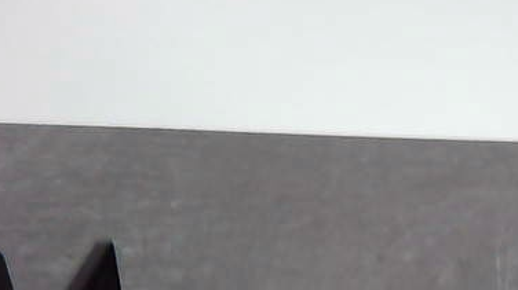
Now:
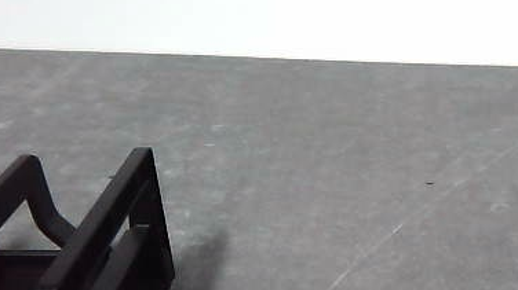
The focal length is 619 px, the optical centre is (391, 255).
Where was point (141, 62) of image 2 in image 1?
[101, 136]
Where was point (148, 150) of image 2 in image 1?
[109, 243]
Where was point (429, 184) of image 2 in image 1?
[380, 259]
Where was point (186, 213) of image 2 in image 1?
out of view
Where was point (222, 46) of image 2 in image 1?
[182, 120]
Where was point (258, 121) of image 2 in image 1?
[216, 197]
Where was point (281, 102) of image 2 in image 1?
[239, 177]
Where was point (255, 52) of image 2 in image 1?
[214, 127]
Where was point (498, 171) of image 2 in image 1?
[445, 245]
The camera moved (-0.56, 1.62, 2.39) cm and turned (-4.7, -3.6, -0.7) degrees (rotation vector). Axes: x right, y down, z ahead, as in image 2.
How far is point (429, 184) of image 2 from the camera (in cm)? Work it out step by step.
In image 1: (380, 259)
Lens distortion: small
With the camera's turn undone = (380, 259) rotated by (4.7, 3.6, 0.7) degrees = (419, 208)
Shift in y = 208 − 184 = 24 px
Pixels from centre = 208 − 255 = -47 px
Depth = (focal length × move down − pixels from centre × move ahead) ÷ shift = (619 × 1.62 − (-47) × 2.39) ÷ 24 = (1002.78 − (-112.33)) ÷ 24 = 1115.11 ÷ 24 = 46.5 cm
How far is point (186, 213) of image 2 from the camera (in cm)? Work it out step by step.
In image 1: out of view, so can't triangulate
Depth ≈ 40.1 cm
